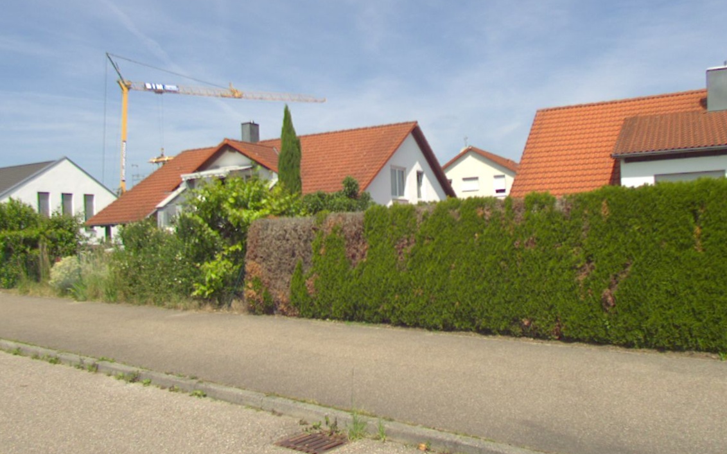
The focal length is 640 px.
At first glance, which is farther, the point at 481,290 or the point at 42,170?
the point at 42,170

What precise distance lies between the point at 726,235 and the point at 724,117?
1467cm

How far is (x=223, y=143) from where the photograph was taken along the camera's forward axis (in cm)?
2678

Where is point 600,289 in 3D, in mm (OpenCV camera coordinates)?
(2679, 687, 7367)

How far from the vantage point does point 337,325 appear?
9.63m

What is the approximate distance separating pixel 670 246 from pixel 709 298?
633mm

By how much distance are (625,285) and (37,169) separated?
38.9 m

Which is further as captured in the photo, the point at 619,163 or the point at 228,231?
the point at 619,163

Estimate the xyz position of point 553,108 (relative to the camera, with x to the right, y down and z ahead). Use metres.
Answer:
(7.10, -4.28, 24.31)

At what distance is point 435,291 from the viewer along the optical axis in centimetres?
869

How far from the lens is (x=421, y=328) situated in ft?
29.1

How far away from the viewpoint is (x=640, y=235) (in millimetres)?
7150

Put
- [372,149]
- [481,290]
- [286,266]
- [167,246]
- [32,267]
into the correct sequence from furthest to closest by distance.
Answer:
[372,149] → [32,267] → [167,246] → [286,266] → [481,290]

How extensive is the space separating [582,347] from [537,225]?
1.51 metres

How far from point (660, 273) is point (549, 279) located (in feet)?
4.01

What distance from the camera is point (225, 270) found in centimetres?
1171

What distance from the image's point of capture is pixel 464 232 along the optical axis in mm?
8492

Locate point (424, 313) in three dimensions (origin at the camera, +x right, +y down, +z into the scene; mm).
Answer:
(841, 1154, 8841)

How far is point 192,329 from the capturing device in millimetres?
9901

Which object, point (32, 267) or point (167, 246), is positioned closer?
point (167, 246)

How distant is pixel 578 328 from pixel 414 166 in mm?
21004

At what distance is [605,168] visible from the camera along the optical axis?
65.7ft

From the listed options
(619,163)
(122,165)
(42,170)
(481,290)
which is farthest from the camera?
(122,165)
